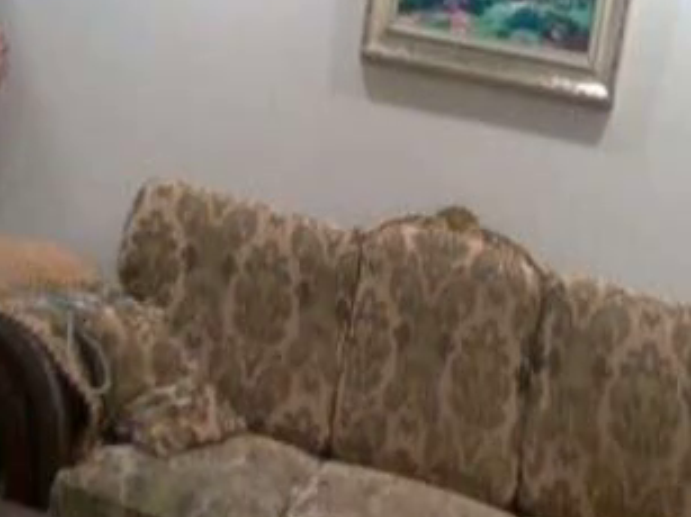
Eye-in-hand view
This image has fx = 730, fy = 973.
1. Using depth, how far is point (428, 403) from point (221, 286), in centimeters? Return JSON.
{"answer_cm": 67}
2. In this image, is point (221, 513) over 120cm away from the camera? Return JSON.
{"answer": true}
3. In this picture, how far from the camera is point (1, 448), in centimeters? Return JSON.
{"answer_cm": 169}
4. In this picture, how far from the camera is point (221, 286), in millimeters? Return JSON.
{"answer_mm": 2202}
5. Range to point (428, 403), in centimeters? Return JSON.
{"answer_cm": 209}
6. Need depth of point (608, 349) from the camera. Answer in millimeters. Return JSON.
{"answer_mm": 2045}
